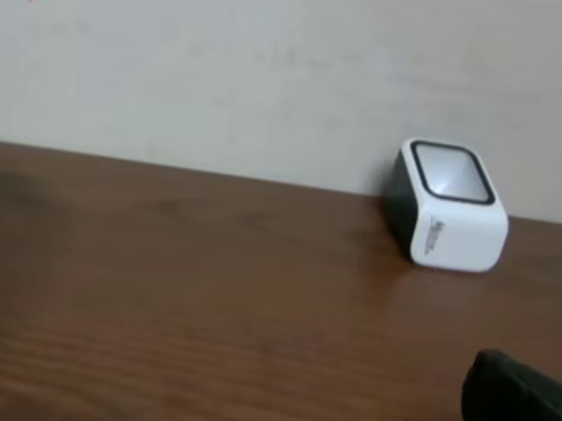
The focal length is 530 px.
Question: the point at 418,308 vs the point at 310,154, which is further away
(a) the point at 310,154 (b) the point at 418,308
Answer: (a) the point at 310,154

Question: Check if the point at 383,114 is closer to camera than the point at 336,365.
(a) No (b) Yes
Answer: (a) No

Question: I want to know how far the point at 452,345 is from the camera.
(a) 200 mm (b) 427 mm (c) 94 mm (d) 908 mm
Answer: (b) 427 mm

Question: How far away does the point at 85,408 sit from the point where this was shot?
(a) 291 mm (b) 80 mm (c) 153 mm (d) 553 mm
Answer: (a) 291 mm

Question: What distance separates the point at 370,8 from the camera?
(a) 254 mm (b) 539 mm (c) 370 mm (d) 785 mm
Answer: (b) 539 mm

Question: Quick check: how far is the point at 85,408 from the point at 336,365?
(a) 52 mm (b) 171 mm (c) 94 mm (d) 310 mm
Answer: (b) 171 mm

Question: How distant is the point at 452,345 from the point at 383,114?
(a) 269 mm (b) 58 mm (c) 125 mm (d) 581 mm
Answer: (a) 269 mm

